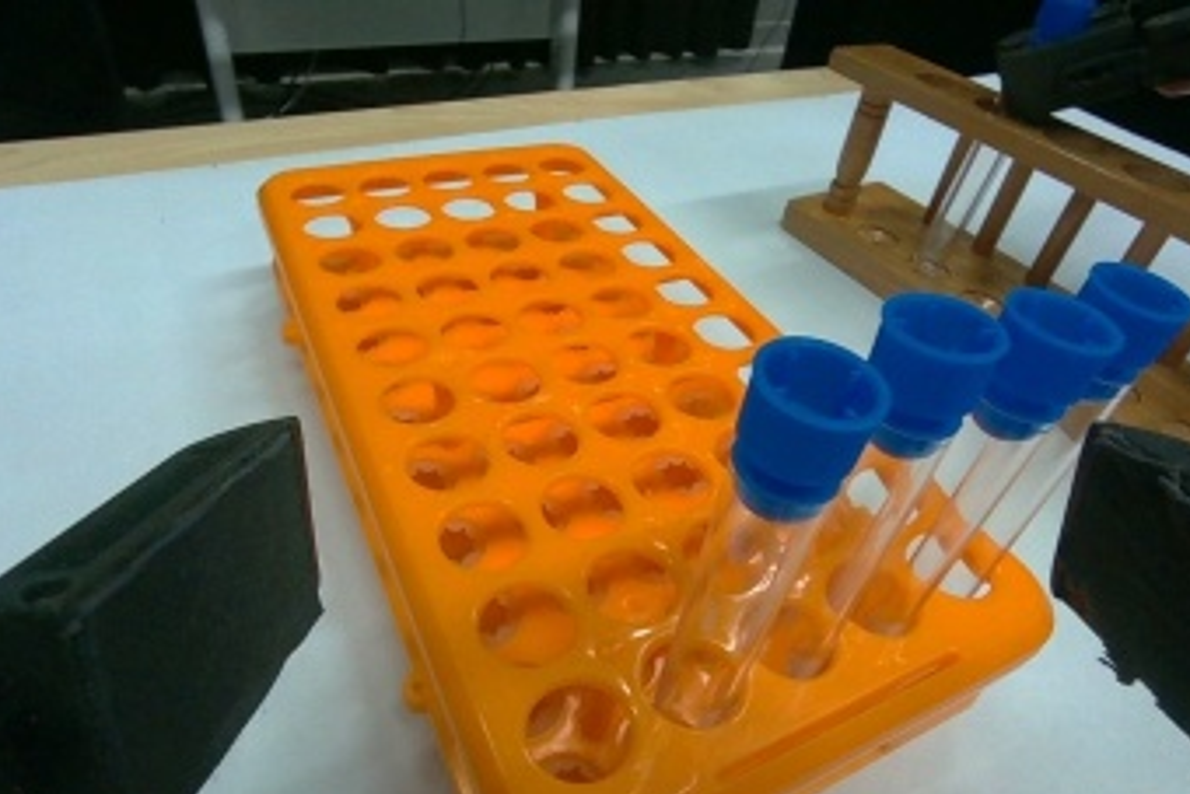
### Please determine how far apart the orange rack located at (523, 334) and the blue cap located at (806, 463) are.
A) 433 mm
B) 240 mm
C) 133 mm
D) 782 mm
C

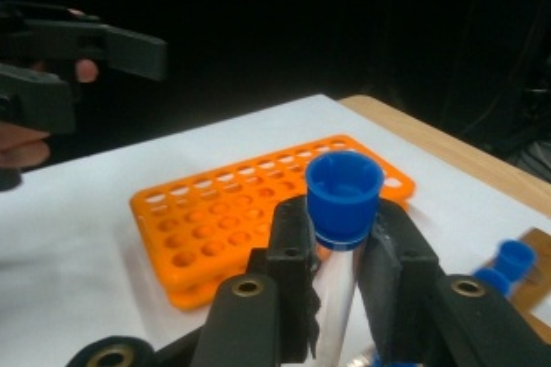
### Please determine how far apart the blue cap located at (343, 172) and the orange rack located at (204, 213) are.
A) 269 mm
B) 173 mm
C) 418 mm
A

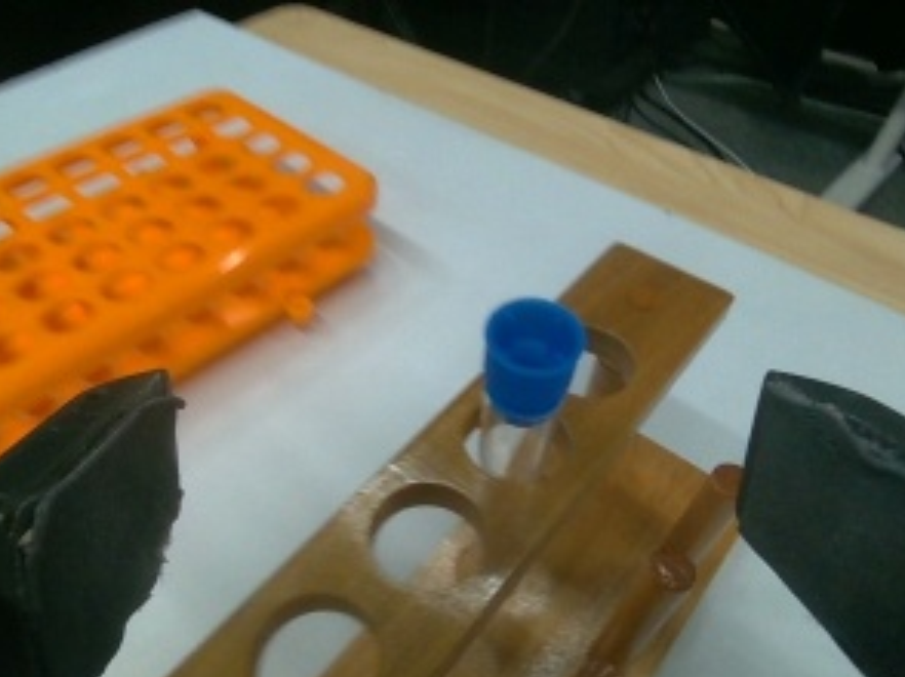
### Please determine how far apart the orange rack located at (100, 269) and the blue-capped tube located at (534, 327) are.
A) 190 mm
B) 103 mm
A

